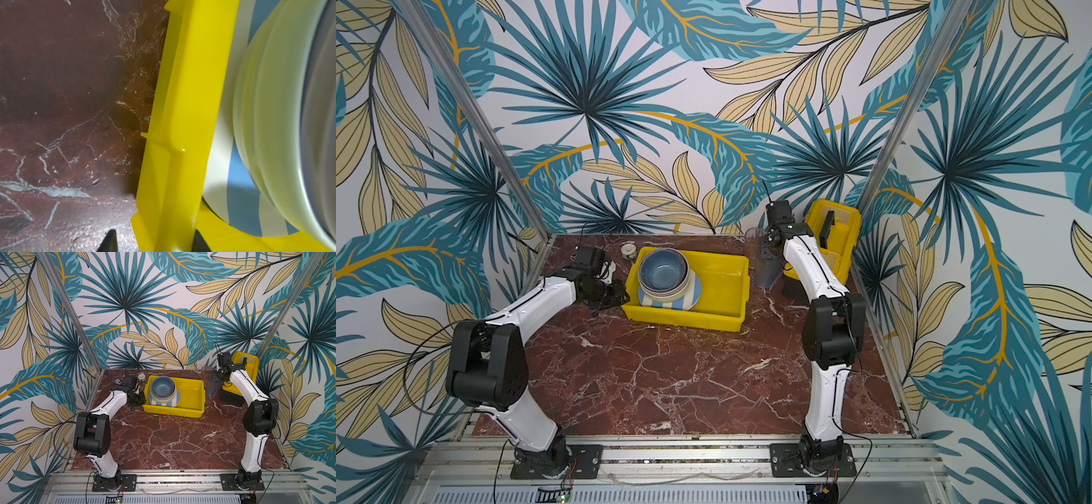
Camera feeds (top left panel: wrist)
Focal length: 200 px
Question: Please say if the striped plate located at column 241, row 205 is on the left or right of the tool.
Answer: right

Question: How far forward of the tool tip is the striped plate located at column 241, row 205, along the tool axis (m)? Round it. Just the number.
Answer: 0.05

